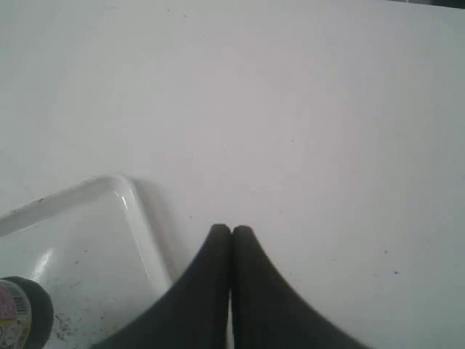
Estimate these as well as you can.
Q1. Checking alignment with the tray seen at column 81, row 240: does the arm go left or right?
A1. Should be left.

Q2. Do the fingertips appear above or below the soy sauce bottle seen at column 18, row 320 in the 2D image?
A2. The fingertips appear above the soy sauce bottle seen at column 18, row 320 in the 2D image.

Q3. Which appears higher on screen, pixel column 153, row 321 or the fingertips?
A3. In the camera image, the fingertips appear higher than pixel column 153, row 321.

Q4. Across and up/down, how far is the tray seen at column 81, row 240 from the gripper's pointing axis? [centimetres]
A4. You'd move 13.8 cm to the left and 11.6 cm down.

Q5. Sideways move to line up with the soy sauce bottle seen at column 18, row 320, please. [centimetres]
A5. Just about 13.3 cm to the left.

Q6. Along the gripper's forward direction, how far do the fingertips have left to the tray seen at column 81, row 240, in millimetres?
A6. 190 mm.

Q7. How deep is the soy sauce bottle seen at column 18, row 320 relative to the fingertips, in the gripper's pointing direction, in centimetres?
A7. 7.9 cm.

